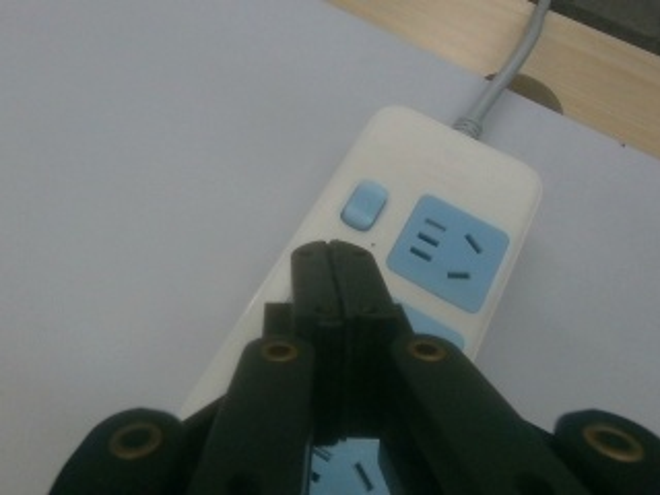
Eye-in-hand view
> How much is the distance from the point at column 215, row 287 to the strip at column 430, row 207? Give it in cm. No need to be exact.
9 cm
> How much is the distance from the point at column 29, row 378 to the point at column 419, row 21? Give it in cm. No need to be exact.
27 cm
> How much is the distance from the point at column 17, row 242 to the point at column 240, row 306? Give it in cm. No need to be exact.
10 cm
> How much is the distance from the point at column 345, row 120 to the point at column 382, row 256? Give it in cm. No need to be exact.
9 cm
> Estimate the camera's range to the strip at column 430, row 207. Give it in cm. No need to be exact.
17 cm
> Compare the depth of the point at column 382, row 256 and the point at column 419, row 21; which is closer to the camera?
the point at column 382, row 256
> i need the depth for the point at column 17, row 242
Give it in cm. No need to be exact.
17 cm
